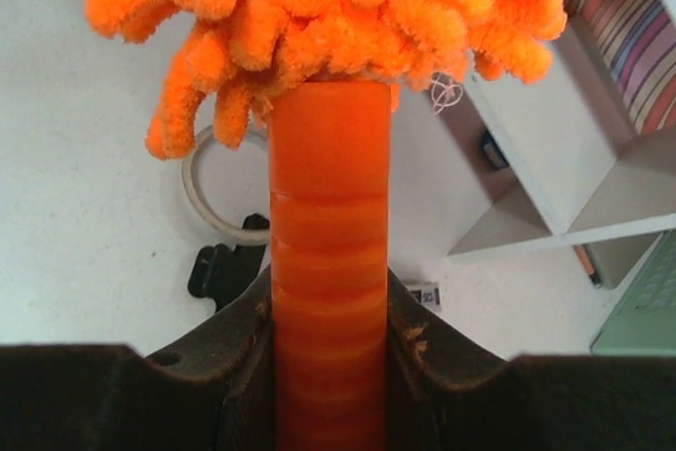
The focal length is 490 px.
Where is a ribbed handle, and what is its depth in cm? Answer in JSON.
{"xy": [330, 127], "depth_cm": 8.5}
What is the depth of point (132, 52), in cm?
33.8
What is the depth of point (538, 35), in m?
0.09
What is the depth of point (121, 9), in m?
0.08
